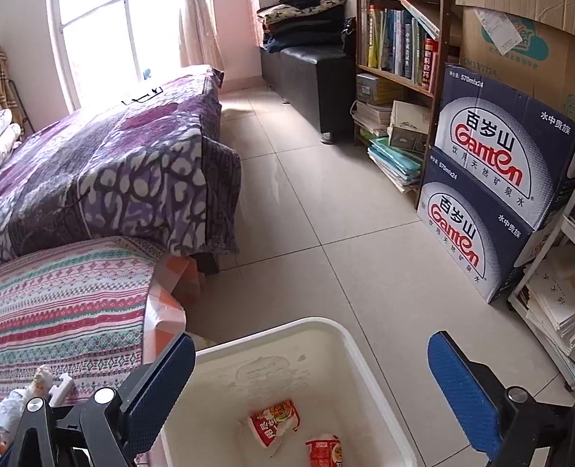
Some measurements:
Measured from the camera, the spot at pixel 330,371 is 0.357 meters away.
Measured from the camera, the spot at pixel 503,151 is 0.438 meters away.
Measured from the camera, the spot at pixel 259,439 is 0.377 meters away.
